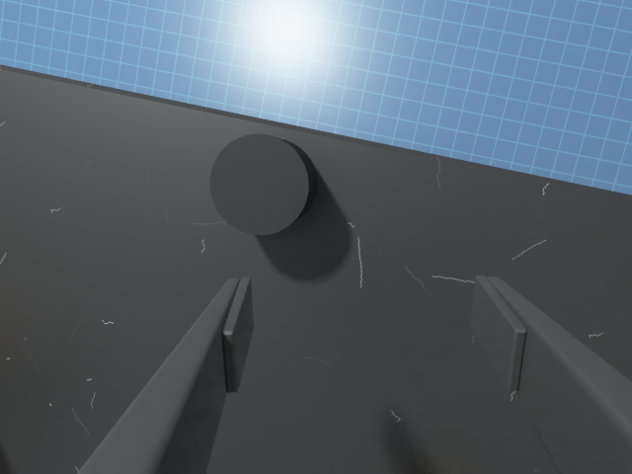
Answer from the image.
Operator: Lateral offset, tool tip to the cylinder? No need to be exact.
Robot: left by 0.03 m
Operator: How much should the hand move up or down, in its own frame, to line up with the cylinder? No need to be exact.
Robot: up by 0.02 m
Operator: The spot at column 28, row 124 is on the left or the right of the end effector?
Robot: left
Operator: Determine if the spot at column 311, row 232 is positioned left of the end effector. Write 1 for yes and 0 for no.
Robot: 1
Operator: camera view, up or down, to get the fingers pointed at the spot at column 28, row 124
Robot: up
